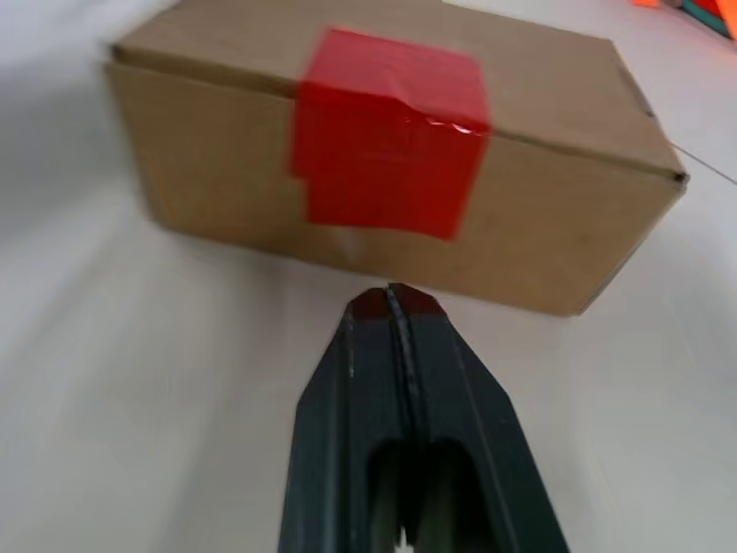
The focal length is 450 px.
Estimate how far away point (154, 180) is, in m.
0.128
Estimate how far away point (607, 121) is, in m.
0.118
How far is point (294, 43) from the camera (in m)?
0.121
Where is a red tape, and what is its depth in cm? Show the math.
Location: (387, 133)
Edges: (293, 120), (485, 152)
Apparent span = √((485 - 293)² + (152 - 120)²) = 195 px
Physical span ≈ 4.7 cm
Distance = focal length × physical span / apparent span = 450 × 4.7 / 195 = 10.8 cm
